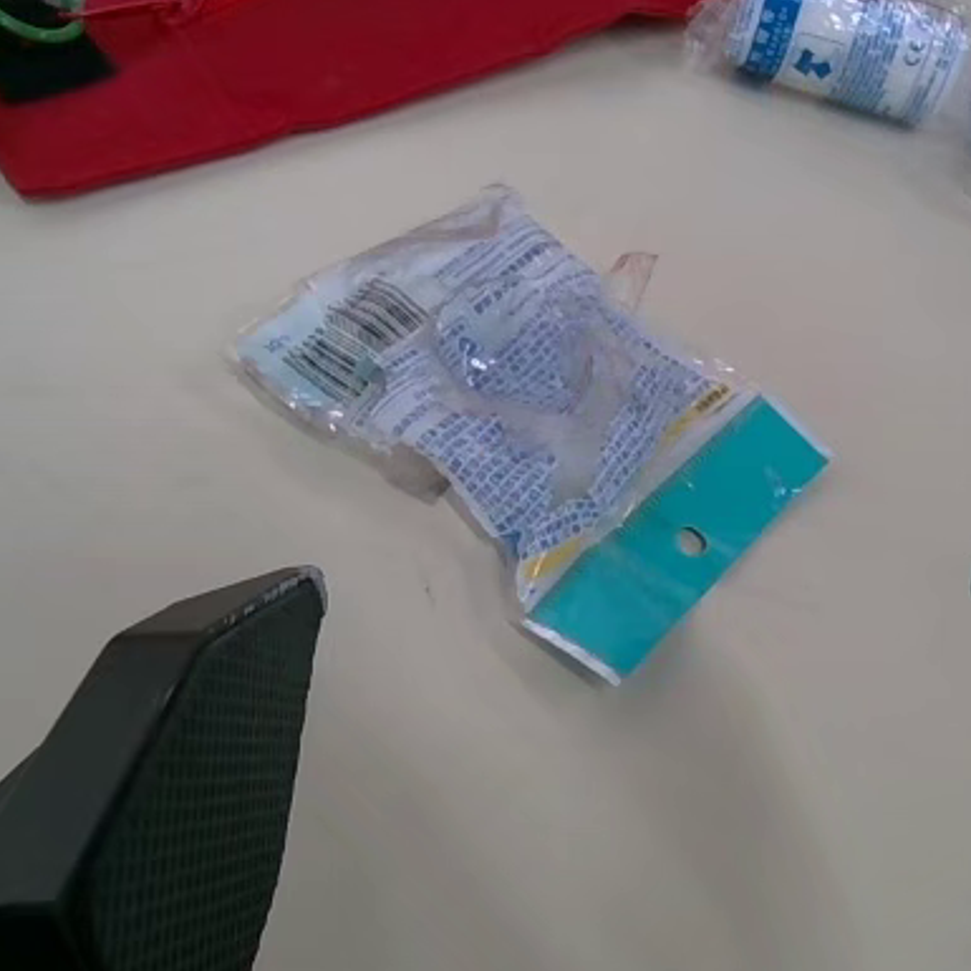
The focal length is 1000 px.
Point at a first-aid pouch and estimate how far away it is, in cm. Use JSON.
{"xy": [495, 364], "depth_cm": 17.6}
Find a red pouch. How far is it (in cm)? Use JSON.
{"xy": [261, 16], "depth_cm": 21.5}
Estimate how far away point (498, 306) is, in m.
0.18
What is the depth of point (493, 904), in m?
0.12
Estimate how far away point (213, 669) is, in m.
0.07
